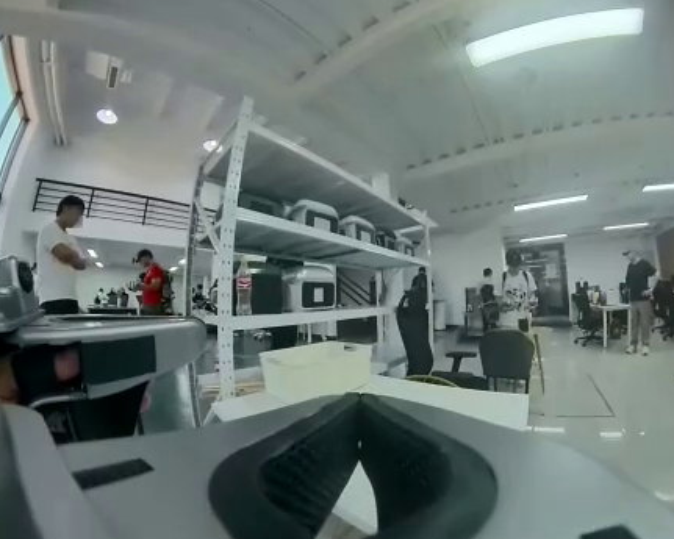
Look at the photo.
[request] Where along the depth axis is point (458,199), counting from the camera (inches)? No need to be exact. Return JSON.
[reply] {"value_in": 150}
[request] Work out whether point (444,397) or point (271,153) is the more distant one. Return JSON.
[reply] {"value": "point (271,153)"}
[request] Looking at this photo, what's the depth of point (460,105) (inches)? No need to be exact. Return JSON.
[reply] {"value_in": 71}
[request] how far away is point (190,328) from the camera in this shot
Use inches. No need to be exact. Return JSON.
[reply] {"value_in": 5}
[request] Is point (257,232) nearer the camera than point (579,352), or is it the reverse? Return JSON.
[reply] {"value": "point (257,232)"}
